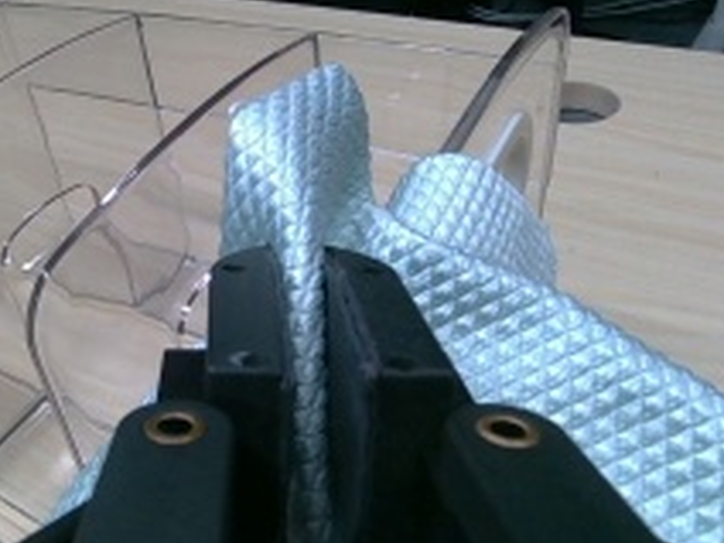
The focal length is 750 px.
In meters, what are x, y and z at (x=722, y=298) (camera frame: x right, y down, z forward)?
(0.140, 0.010, 0.326)

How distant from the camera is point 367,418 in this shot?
74mm

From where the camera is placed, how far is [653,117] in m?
0.433

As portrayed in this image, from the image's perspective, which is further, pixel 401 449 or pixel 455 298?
pixel 455 298

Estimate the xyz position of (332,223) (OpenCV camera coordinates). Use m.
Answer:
(-0.005, -0.008, 0.121)

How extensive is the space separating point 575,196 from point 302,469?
31.8cm

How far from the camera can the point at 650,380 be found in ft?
0.352

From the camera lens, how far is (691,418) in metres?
0.104

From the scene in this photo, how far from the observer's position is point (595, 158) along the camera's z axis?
406 mm

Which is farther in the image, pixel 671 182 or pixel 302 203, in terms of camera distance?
pixel 671 182

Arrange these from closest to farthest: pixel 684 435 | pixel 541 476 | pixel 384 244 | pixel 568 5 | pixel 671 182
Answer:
pixel 541 476
pixel 684 435
pixel 384 244
pixel 671 182
pixel 568 5

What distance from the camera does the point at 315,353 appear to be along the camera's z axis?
0.305ft

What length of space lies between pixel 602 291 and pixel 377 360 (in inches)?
10.70

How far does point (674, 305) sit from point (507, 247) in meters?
0.197

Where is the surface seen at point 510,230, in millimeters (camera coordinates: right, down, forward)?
(28, -8, 153)

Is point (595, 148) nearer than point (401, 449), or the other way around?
point (401, 449)

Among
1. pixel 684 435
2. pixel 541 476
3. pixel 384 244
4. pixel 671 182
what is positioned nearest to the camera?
pixel 541 476

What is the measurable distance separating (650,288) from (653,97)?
0.538 ft

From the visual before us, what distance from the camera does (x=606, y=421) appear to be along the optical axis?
0.344ft

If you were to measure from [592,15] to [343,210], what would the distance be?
2.105m

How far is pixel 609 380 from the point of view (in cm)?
10.8

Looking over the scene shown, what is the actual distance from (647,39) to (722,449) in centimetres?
201.3

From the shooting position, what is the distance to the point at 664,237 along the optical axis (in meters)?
0.355
